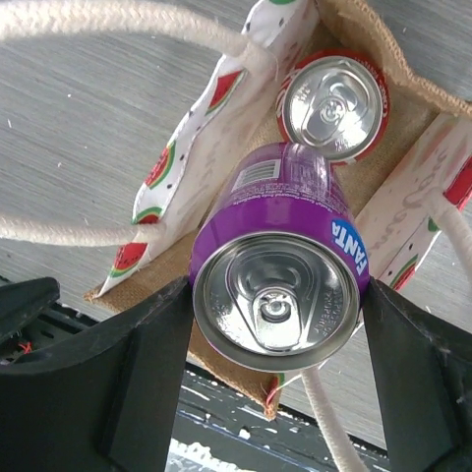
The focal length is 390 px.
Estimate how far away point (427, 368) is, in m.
0.082
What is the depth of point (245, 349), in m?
0.135
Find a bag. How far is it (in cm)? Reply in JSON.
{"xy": [442, 140], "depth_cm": 25.1}
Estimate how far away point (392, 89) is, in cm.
30.1
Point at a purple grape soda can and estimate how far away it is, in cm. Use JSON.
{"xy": [279, 274], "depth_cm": 12.3}
